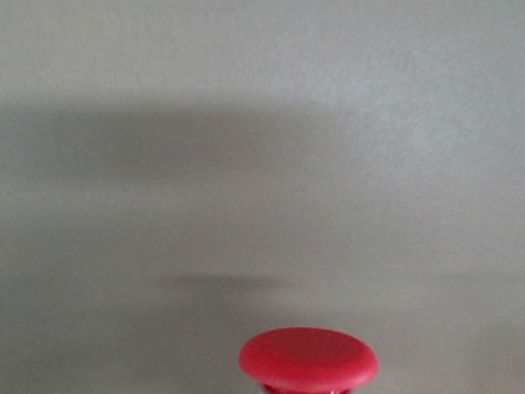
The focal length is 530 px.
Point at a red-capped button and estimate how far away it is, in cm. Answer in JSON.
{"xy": [307, 367], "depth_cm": 13.4}
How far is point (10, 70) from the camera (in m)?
0.201
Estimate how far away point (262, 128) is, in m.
0.216
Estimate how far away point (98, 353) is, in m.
0.234
